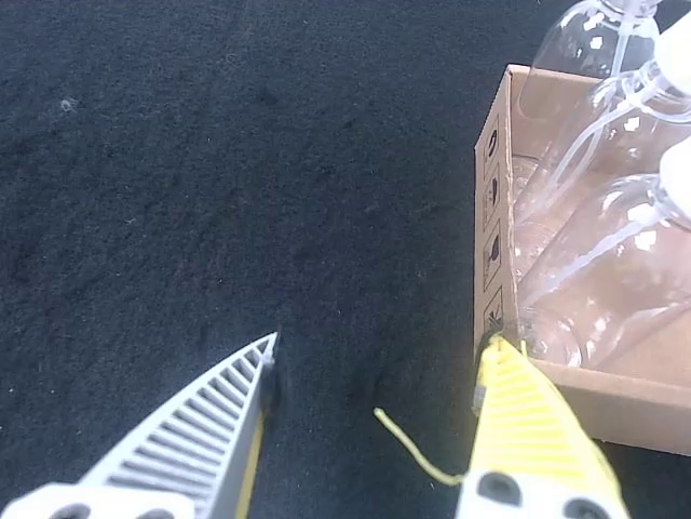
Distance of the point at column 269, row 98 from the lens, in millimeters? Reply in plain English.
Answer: The point at column 269, row 98 appears at a camera distance of 290 mm.
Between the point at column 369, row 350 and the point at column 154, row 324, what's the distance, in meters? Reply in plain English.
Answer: The Euclidean distance from the point at column 369, row 350 to the point at column 154, row 324 measures 0.092 m.
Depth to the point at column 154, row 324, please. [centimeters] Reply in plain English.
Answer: Seen from the camera, the point at column 154, row 324 lies at a depth of 20.9 cm.
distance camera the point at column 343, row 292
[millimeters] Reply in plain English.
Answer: The camera sees the point at column 343, row 292 at a depth of 221 mm.
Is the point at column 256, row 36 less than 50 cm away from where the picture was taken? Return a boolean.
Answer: true
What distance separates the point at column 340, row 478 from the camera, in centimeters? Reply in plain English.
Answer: The point at column 340, row 478 sits 17.9 cm from the camera.
